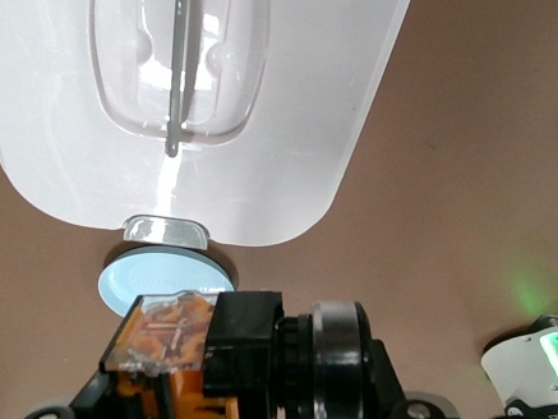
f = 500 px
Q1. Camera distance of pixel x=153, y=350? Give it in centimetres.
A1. Pixel x=153, y=350 sits 12.3 centimetres from the camera.

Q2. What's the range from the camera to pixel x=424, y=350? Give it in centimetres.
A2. In this image, the depth of pixel x=424, y=350 is roughly 83.1 centimetres.

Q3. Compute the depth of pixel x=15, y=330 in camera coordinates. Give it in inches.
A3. Along the camera's viewing axis, pixel x=15, y=330 is 30.9 inches out.

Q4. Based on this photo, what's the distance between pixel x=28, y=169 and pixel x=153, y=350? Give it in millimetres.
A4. Taking depth into account, pixel x=28, y=169 and pixel x=153, y=350 are 266 millimetres apart.

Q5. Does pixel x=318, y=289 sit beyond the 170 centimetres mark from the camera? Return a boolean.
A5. false

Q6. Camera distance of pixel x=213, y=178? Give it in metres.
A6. The distance between the lens and pixel x=213, y=178 is 0.347 metres.

